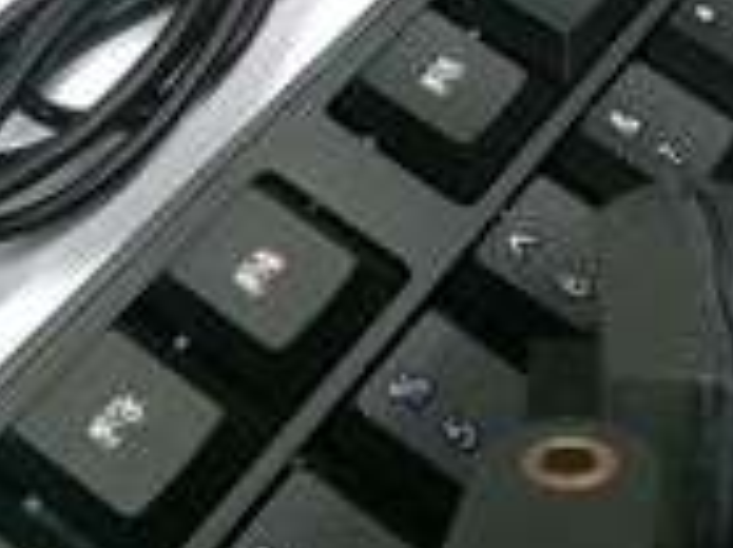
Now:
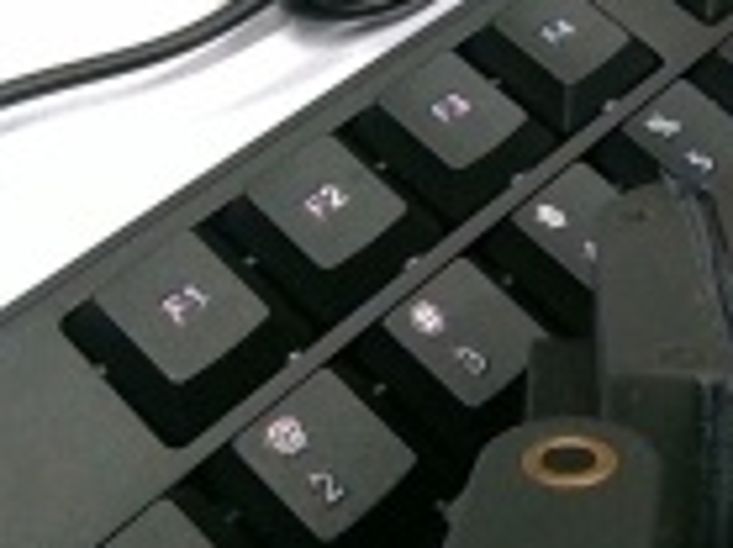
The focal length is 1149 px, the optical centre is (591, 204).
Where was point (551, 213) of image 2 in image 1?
out of view
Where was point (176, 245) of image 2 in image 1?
out of view
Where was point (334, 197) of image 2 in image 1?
out of view
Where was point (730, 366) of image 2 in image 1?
on the gripper
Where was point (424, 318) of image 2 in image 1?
out of view
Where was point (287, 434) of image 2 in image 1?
out of view
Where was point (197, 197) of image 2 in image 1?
out of view
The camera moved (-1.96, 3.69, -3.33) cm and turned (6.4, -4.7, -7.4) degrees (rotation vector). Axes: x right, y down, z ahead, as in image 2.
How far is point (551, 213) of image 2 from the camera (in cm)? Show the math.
Match in image 1: out of view, so can't triangulate
Depth by eye ≈ 13.0 cm
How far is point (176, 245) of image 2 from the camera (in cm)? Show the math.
Match in image 1: out of view, so can't triangulate
Depth by eye ≈ 12.1 cm
